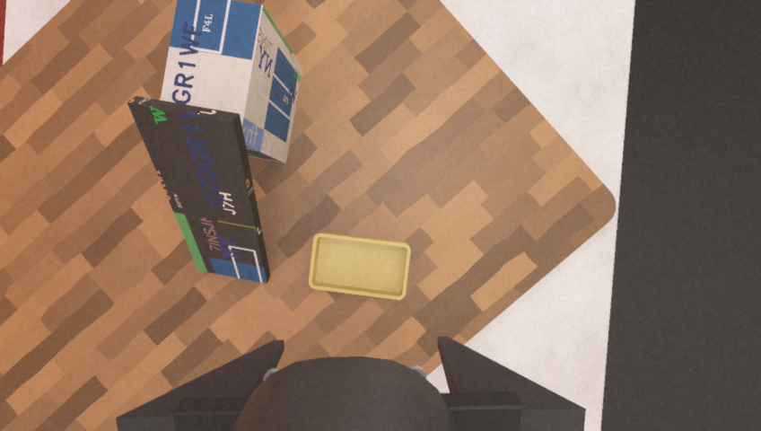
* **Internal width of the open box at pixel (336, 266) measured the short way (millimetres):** 36
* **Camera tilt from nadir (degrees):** 2
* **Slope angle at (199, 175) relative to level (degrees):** 42
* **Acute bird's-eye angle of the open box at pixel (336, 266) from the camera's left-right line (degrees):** 7
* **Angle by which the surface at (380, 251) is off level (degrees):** 0
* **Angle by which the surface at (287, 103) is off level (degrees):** 90
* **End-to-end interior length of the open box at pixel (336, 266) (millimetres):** 67
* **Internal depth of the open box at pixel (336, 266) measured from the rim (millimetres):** 12
